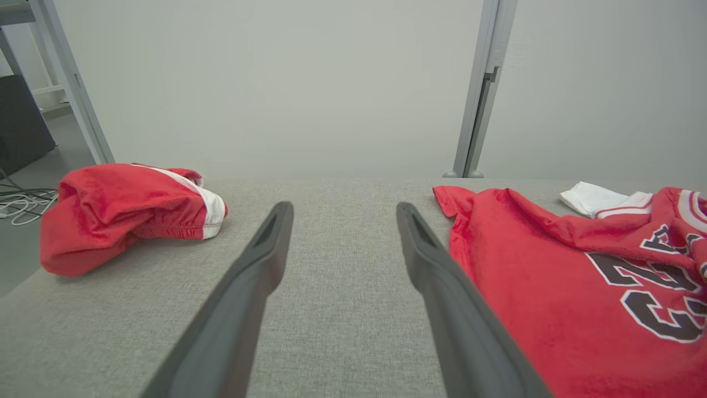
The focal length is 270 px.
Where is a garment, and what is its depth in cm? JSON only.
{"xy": [126, 203], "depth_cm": 23.8}
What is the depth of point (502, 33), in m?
0.558
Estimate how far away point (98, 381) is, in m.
0.171
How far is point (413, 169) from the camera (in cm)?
72.0
